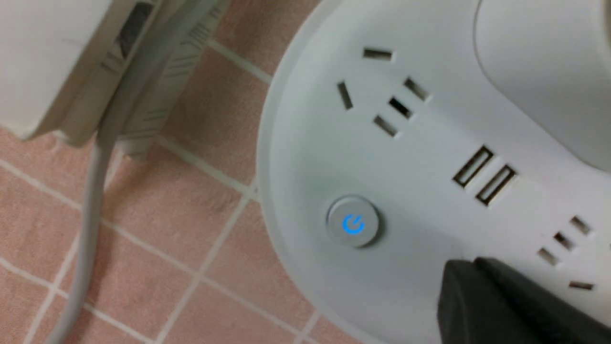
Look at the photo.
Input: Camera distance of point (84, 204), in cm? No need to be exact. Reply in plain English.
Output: The distance from the camera to point (84, 204) is 16 cm.
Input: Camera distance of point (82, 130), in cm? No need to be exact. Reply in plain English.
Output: The distance from the camera to point (82, 130) is 14 cm.
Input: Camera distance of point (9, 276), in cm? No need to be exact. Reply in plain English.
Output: The distance from the camera to point (9, 276) is 18 cm.
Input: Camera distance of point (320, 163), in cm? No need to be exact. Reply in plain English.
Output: The distance from the camera to point (320, 163) is 13 cm.
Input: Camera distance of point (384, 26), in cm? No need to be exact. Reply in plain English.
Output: The distance from the camera to point (384, 26) is 12 cm.
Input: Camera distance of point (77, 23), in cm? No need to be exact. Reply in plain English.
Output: The distance from the camera to point (77, 23) is 12 cm.
